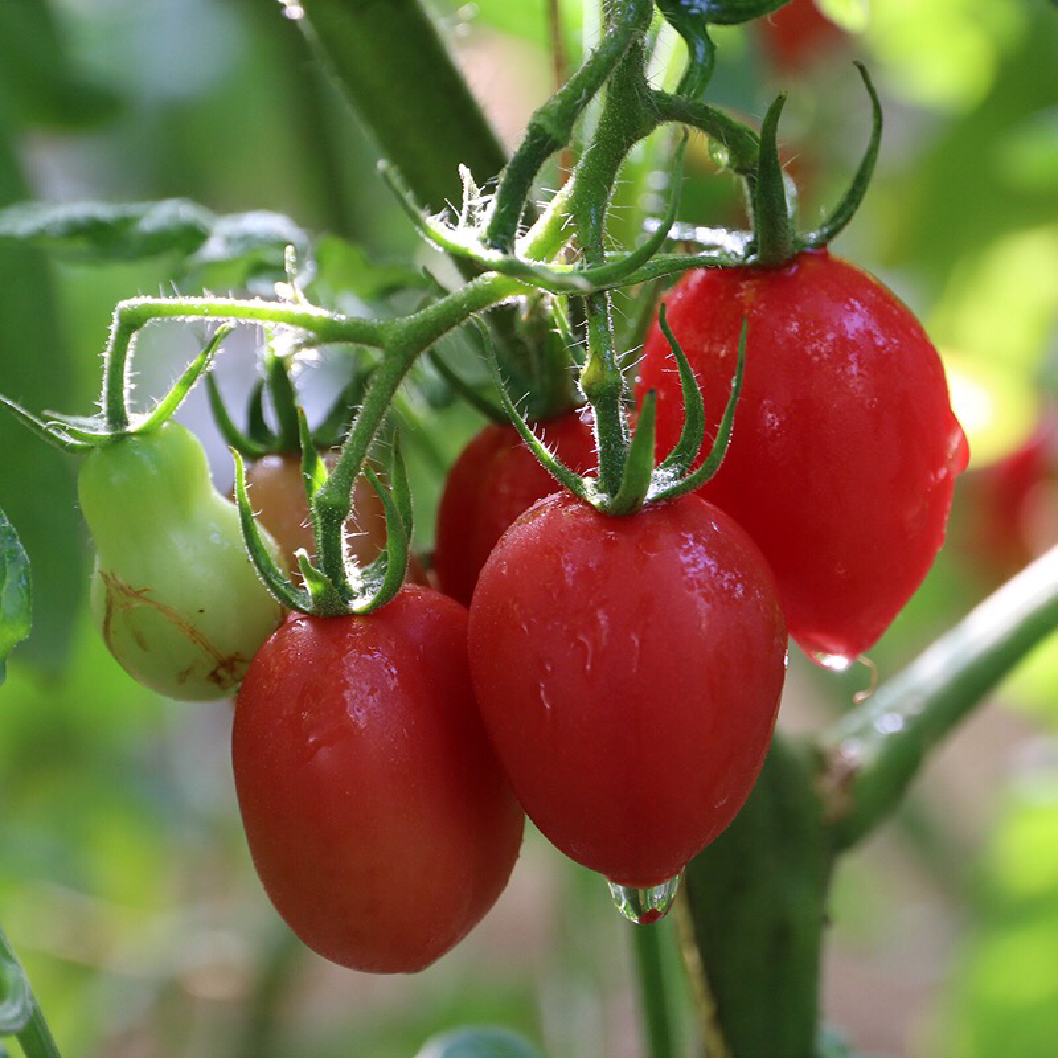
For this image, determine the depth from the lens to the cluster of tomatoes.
Approximately 8.6 in.

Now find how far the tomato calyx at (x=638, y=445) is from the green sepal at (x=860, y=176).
Approximately 1.7 in.

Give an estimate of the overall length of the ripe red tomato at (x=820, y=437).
Approximately 1.5 in.

